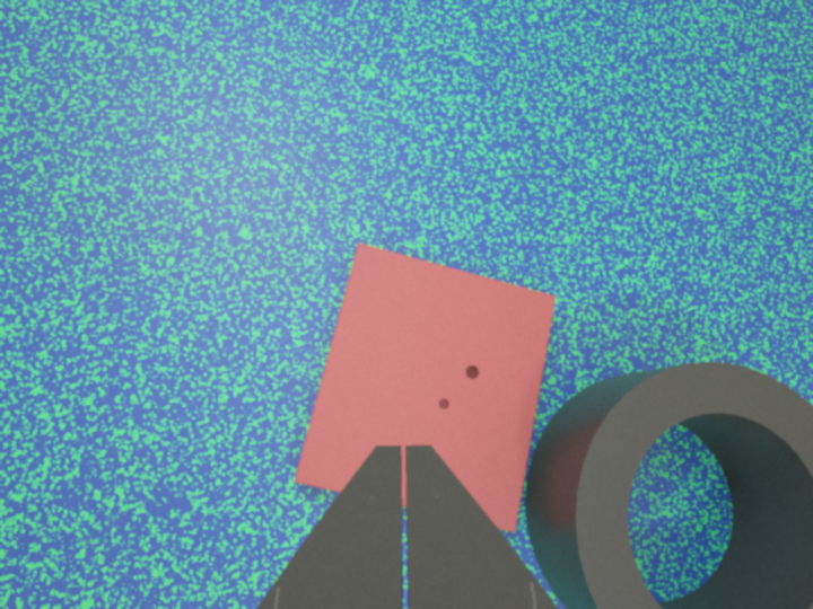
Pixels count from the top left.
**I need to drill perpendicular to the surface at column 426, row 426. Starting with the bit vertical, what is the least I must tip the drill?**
0°

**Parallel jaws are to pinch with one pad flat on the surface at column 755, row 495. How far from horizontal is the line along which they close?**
0°

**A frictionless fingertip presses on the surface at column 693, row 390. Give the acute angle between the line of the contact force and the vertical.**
0°

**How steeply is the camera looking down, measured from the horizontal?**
75°

